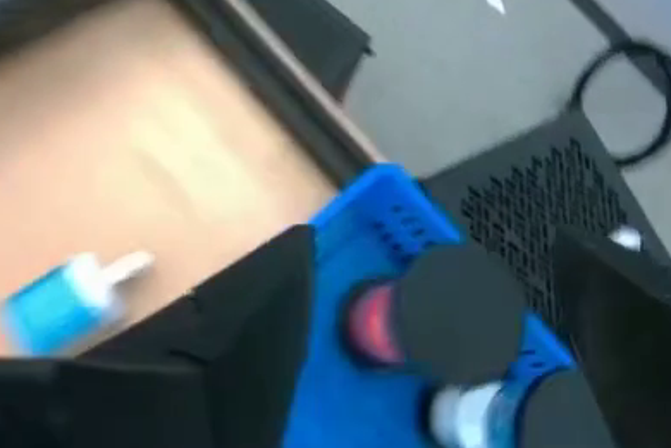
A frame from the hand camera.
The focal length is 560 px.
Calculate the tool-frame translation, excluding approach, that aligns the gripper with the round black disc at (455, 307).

Aligning the claw with the round black disc at (455, 307) in the gripper's own frame takes 1.3 centimetres right and 5.2 centimetres down.

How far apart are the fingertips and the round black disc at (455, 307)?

The fingertips are 7.3 centimetres from the round black disc at (455, 307).

